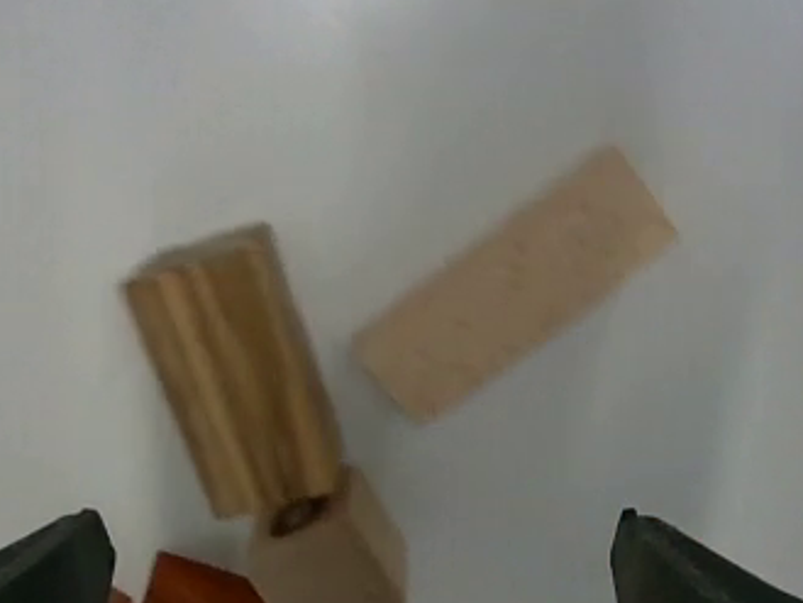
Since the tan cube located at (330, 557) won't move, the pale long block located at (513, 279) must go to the left in the image to meet it.
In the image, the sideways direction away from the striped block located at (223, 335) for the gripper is right.
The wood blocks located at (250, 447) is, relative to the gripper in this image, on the left.
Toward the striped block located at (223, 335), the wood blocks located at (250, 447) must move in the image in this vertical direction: up.
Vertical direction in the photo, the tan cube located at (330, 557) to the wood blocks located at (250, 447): up.
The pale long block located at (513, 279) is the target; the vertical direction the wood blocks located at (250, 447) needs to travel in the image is up.
